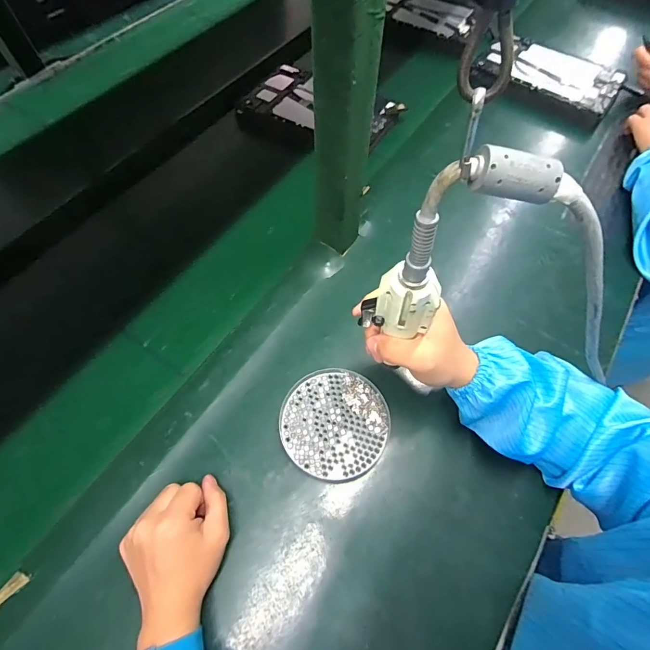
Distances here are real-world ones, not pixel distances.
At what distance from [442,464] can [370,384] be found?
0.358 ft

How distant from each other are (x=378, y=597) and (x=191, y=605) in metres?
0.159

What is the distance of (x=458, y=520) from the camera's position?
36.8 cm

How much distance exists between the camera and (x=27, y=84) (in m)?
0.689

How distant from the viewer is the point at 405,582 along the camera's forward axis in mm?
343

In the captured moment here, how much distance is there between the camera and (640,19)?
2.789 ft

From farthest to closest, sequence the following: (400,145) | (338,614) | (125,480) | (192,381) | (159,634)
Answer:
(400,145)
(192,381)
(125,480)
(338,614)
(159,634)

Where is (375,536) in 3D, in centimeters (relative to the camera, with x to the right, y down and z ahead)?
(4.8, 20.2, 35.7)

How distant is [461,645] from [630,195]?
2.025 ft

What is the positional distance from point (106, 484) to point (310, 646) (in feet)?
0.802

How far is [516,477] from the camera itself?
1.248 feet

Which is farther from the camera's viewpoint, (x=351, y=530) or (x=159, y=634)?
(x=351, y=530)

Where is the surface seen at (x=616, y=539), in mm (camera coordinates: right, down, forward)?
(203, 149, 261)

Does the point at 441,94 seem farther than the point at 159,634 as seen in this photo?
Yes

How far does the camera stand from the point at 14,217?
652 mm

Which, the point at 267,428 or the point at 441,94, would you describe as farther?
the point at 441,94

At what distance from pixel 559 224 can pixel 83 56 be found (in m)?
0.913

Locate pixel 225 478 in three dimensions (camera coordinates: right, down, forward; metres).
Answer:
(-0.102, 0.156, 0.381)

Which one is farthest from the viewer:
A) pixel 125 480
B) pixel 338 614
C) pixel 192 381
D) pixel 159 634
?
pixel 192 381

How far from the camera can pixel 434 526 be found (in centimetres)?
36.6

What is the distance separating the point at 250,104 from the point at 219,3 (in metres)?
0.363

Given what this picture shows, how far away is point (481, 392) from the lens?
0.328 metres

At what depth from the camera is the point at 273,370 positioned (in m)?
0.435
